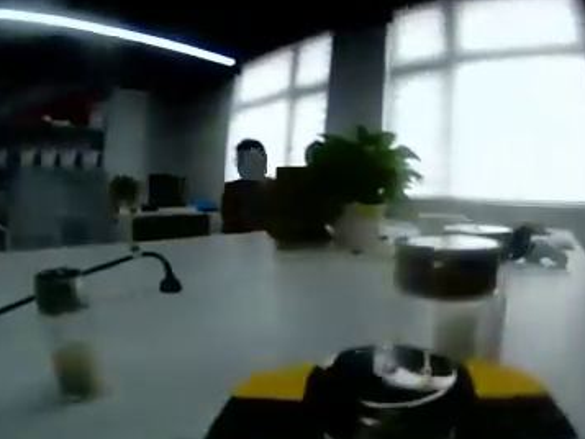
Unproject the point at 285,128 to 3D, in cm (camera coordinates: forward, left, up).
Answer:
(392.3, 10.6, 104.9)

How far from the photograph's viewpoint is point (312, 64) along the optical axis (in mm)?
3631

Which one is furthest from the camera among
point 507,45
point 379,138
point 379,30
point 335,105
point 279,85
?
point 279,85

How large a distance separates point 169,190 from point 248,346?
11.103 ft

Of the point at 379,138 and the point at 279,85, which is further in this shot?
the point at 279,85

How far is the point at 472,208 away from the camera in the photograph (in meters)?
2.33

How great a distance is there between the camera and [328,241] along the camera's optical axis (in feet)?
3.79

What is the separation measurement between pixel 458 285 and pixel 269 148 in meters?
4.12

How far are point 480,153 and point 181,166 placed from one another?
5.06 meters

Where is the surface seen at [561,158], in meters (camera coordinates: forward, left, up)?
(1.813, -1.832, 0.446)

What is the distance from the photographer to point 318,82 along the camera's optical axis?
354.8 centimetres

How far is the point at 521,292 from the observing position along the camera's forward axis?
45.4cm

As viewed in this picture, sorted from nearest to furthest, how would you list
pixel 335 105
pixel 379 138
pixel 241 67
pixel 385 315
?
pixel 385 315 < pixel 379 138 < pixel 335 105 < pixel 241 67

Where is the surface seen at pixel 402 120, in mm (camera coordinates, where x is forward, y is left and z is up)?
(2801, -932, 878)

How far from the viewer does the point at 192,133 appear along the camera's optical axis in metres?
5.72

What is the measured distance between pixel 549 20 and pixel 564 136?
98.9 cm

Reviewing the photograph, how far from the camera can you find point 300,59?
3778 mm

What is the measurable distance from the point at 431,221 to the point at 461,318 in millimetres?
1122

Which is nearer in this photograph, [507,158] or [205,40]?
[507,158]

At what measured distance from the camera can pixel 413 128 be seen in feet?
8.92

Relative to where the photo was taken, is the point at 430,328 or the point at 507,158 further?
the point at 507,158

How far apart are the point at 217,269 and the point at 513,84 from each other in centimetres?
249.8

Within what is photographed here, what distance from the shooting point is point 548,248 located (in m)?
0.66
